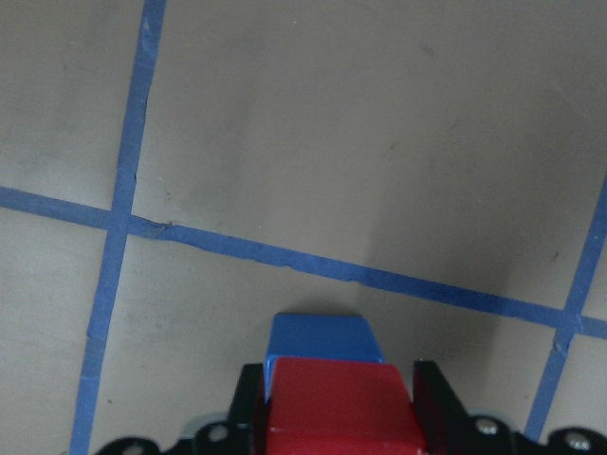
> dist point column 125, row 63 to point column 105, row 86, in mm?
15 millimetres
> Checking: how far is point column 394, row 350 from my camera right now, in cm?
Somewhere near 23.1 centimetres.
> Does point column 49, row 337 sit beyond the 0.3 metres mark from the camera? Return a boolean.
False
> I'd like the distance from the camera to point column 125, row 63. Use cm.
The depth is 20.8 centimetres.
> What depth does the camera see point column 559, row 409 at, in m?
The depth is 0.238 metres.
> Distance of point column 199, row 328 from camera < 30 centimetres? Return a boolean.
True
